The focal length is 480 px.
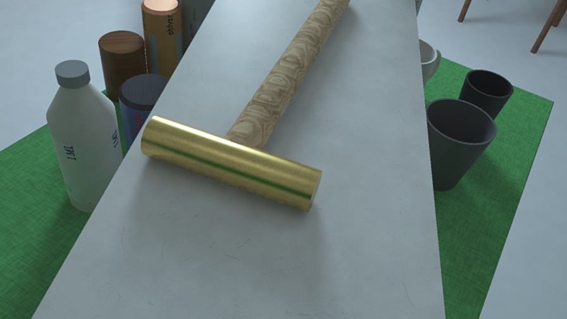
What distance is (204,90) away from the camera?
370 mm

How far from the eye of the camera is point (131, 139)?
1.827 feet

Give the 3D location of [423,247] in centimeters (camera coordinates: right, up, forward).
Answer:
(8.3, -5.2, 28.6)

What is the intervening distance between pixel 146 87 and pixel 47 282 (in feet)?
0.75

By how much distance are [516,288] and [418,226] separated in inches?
47.59

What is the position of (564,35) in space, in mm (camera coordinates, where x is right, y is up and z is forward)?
(1435, 633, 2470)

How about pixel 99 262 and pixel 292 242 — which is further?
pixel 292 242

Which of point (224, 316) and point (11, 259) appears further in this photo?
point (11, 259)

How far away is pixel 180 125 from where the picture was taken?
29.9 centimetres

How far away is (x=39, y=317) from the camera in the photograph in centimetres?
22.9

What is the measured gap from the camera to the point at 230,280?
0.26 m

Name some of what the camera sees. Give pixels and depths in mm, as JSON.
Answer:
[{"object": "can", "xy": [162, 35], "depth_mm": 664}, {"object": "cylinder", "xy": [121, 59], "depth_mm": 651}, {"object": "cup", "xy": [459, 128], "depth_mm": 656}, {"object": "bottle", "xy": [83, 135], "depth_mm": 478}]

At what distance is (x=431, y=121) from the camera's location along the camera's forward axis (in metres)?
0.65

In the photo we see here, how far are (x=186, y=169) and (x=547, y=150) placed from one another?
1795 millimetres

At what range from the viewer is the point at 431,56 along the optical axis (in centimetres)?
74.0

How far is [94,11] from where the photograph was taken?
82.52 inches

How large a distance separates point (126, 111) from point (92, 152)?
0.06 meters
